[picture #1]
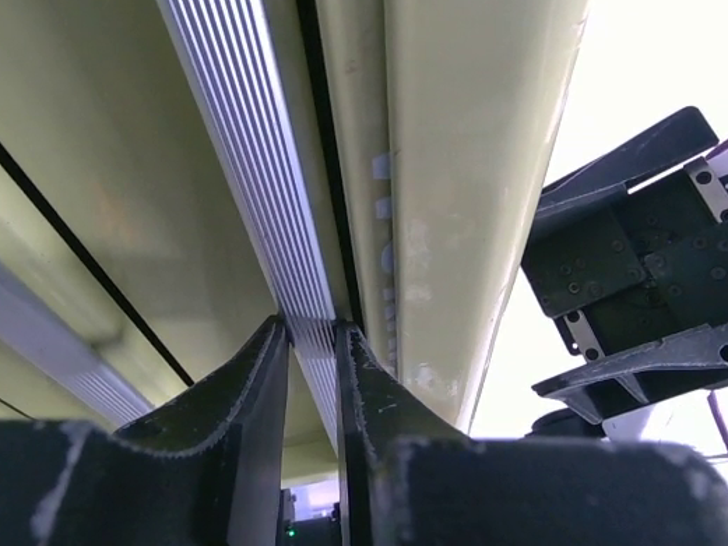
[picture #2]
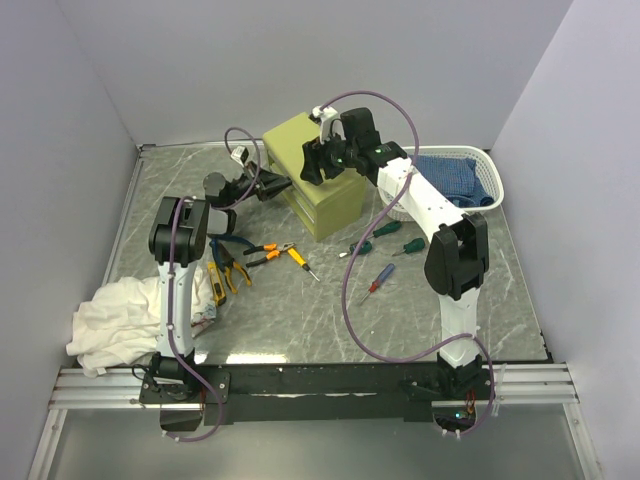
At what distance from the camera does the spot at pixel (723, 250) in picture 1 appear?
24.9 cm
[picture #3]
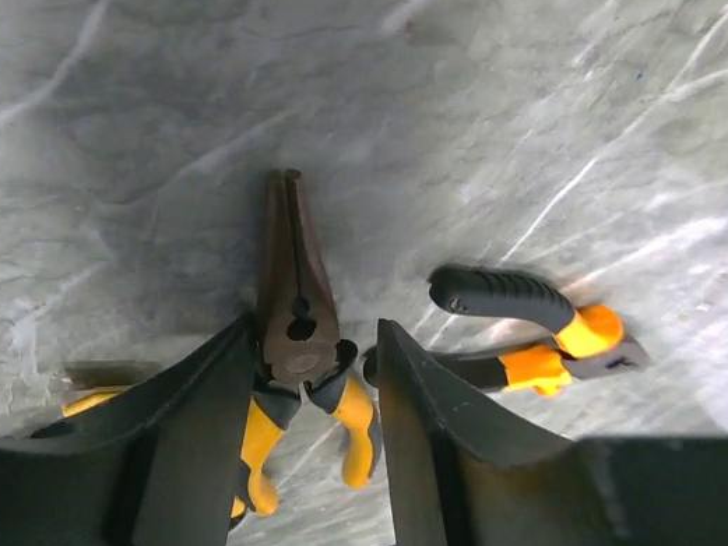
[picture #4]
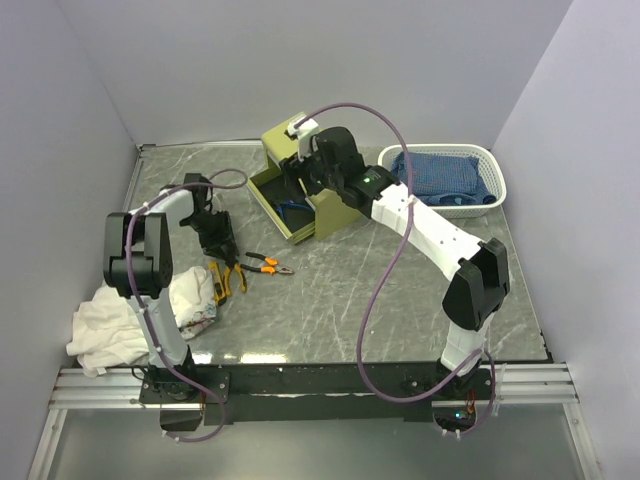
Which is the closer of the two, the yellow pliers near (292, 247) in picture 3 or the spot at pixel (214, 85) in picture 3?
The spot at pixel (214, 85) in picture 3
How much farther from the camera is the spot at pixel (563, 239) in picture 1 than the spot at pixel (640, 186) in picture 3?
11.5 cm
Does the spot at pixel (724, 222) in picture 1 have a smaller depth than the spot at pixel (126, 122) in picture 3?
No
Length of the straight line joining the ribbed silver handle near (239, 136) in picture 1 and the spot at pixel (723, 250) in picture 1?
23.9 cm
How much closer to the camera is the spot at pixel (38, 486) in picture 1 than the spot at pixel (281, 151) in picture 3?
8.0 cm
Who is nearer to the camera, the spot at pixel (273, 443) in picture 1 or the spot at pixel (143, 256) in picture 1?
The spot at pixel (273, 443) in picture 1
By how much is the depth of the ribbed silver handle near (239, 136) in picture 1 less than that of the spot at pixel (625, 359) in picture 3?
14.4 cm
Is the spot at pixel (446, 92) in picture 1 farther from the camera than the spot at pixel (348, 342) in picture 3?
No
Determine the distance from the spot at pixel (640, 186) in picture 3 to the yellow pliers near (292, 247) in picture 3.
11.2 cm
